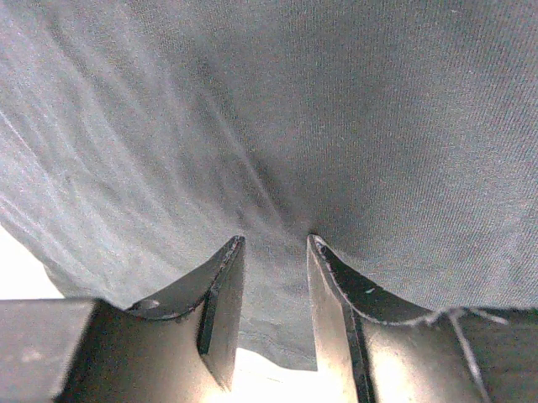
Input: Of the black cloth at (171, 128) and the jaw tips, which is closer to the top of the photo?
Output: the black cloth at (171, 128)
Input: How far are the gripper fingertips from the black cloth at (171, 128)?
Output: approx. 0.067 m
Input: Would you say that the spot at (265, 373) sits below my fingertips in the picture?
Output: yes
